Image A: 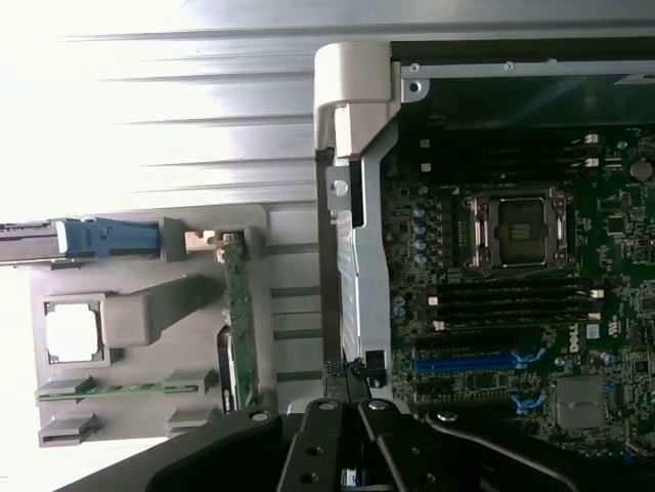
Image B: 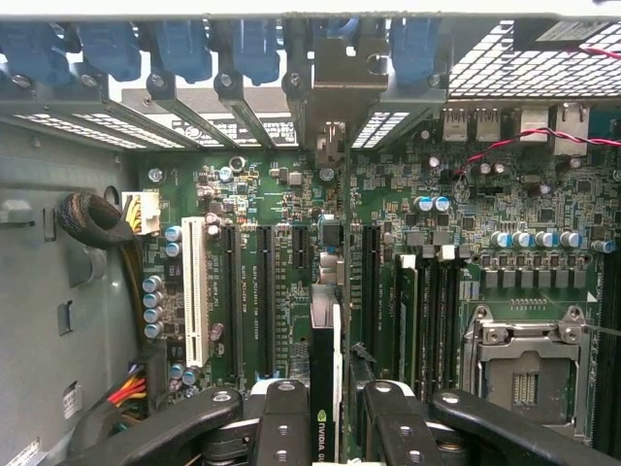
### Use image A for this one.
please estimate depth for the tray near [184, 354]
Its depth is about 369 millimetres.

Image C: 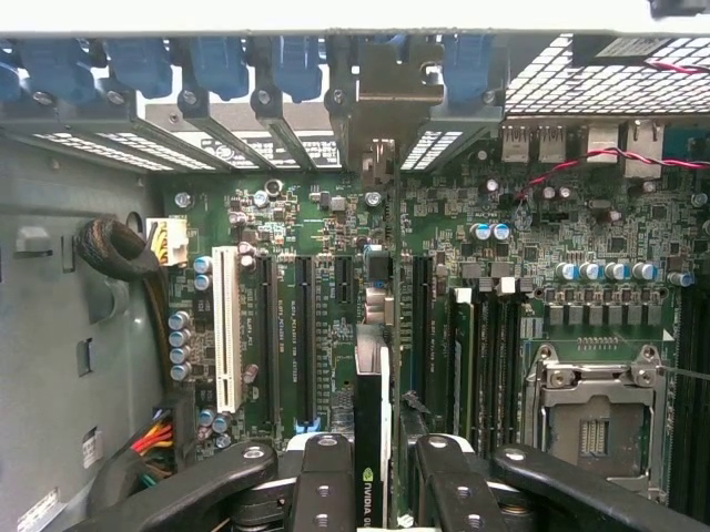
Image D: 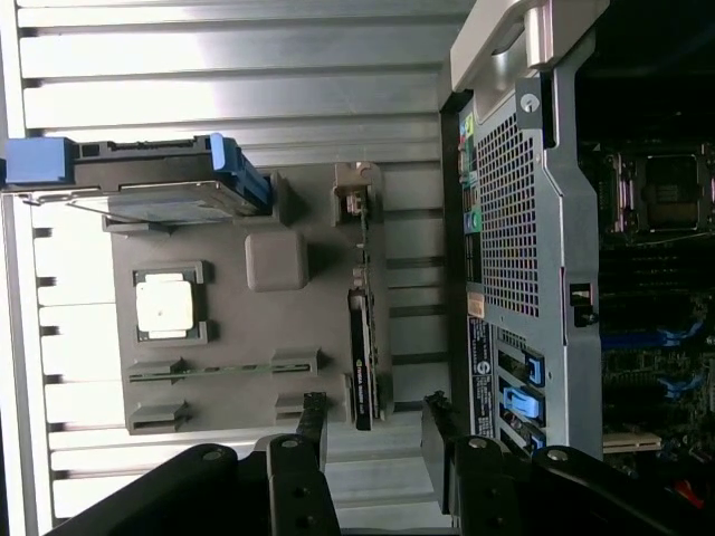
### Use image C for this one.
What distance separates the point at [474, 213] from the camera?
It's about 228 millimetres away.

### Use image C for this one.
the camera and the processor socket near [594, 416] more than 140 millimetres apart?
yes

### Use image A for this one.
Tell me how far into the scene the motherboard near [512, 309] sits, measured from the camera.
It's roughly 360 millimetres from the lens.

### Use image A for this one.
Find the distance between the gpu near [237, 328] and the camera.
Maybe 304 millimetres.

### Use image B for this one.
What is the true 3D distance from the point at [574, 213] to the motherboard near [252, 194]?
It comes to 189 millimetres.

